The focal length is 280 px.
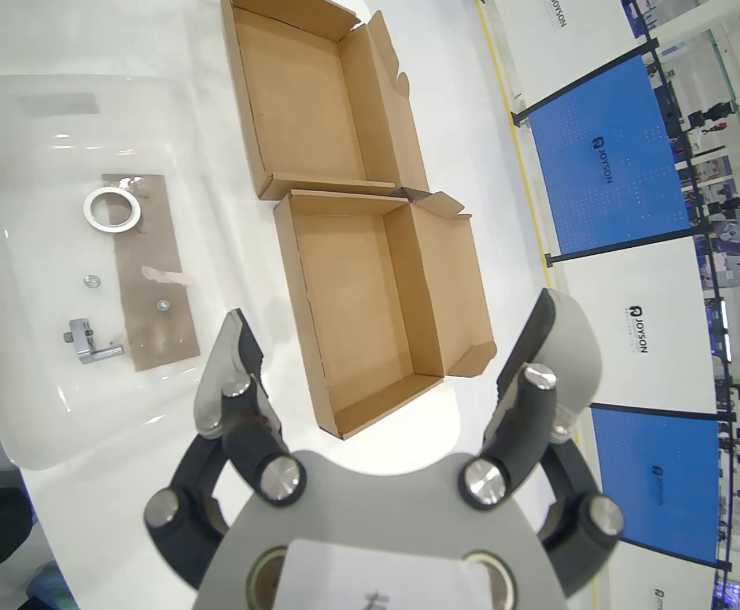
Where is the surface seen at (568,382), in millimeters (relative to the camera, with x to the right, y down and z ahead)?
(55, 28, 82)

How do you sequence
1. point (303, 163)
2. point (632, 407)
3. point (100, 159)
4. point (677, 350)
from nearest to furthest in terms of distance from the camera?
point (100, 159), point (303, 163), point (677, 350), point (632, 407)

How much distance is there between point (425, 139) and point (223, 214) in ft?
6.044

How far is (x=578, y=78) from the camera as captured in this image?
2.380m

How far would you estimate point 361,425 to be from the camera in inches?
14.01

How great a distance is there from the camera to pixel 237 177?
364mm

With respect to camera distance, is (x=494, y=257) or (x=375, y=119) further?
(x=494, y=257)

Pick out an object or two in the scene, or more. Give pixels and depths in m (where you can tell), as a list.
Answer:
- card (154, 242): 0.294 m
- ring (90, 208)

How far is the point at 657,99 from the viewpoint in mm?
2010

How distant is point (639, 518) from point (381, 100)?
3.953 metres

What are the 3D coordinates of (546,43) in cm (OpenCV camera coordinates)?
(151.2, -231.3, 249.8)

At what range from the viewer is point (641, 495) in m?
2.368

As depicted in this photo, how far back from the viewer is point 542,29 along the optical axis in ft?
8.148

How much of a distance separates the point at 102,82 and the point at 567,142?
326.9 centimetres

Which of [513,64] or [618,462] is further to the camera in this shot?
[513,64]

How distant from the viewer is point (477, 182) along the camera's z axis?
87.65 inches

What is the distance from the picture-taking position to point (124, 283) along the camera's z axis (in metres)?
0.272

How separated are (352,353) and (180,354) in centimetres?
23.3
